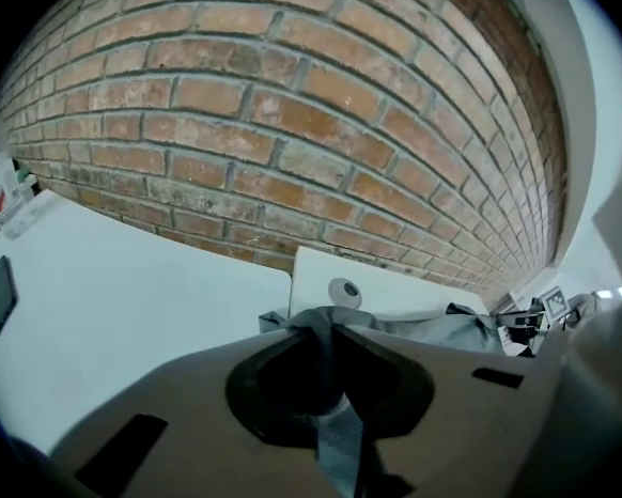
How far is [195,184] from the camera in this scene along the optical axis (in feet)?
0.79

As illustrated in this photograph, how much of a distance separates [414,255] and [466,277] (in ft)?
1.43

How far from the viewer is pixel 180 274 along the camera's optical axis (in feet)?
0.66

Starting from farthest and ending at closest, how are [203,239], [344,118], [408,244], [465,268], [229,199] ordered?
[465,268]
[408,244]
[203,239]
[229,199]
[344,118]

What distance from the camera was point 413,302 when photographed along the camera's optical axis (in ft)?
1.03

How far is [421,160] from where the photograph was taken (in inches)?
8.85

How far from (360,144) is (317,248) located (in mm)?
225

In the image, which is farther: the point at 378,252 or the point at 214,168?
the point at 378,252

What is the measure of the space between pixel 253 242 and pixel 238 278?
0.12m

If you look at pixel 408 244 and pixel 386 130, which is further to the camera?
pixel 408 244

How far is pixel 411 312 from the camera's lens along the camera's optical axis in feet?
0.95

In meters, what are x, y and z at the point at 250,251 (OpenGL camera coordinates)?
(-0.137, -0.006, -0.357)

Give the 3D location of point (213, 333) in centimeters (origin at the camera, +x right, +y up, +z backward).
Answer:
(-11.8, -10.1, -16.6)

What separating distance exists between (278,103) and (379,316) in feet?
1.22

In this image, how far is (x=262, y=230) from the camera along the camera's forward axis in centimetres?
31.8

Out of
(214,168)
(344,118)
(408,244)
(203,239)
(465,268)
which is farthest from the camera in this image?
(465,268)

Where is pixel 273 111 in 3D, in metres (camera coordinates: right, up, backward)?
(-0.055, 0.188, -0.180)

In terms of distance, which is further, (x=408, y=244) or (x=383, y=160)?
(x=408, y=244)

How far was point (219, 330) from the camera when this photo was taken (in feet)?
0.56

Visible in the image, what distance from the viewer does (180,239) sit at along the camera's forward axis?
319mm

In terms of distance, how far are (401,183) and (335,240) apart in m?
0.18

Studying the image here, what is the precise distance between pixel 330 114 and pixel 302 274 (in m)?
0.25

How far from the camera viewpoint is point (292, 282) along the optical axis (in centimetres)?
26.0
